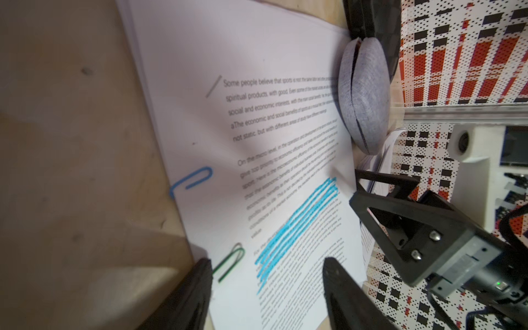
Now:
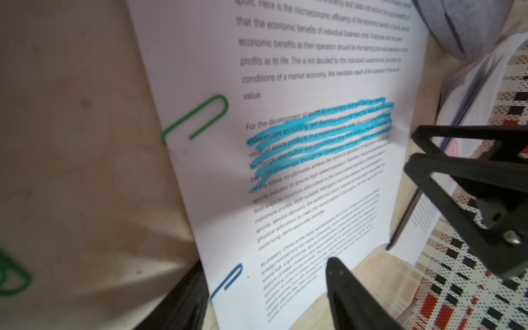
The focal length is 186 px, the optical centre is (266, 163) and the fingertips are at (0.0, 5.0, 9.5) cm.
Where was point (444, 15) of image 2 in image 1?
[356, 120]
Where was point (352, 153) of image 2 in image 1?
[314, 223]
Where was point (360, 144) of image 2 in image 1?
[318, 215]
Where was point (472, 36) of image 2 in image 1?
[371, 138]
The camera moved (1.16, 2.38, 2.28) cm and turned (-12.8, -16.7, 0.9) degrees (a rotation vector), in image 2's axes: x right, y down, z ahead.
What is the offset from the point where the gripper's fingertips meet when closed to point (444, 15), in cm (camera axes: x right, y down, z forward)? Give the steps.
Same point in image 1: (356, 120)
Lens distortion: small, but non-square pixels can throw off triangulation
Depth by eye ≈ 13.3 cm
Right of the camera ≈ 12.8 cm
Down from the camera ≈ -10.0 cm
Offset = (right, down, depth) - fingertips = (12.8, -10.0, 13.3) - (0.0, 5.0, 9.5) = (12.8, -15.0, 3.8) cm
Would the fingertips close on that exact spot? no
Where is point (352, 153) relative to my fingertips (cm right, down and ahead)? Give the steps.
Same point in image 1: (314, 223)
Lens distortion: small, but non-square pixels can throw off triangulation
Depth by eye ≈ 14.0 cm
Right of the camera = (x - centre x) × depth / focal length = (352 - 266) × 14.0 / 186 = 6.5 cm
Down from the camera = (y - centre y) × depth / focal length = (153 - 163) × 14.0 / 186 = -0.8 cm
Offset = (right, down, depth) - fingertips = (6.5, -0.8, 14.0) - (0.0, 5.0, 9.5) = (6.5, -5.8, 4.5) cm
Would the fingertips close on that exact spot? no
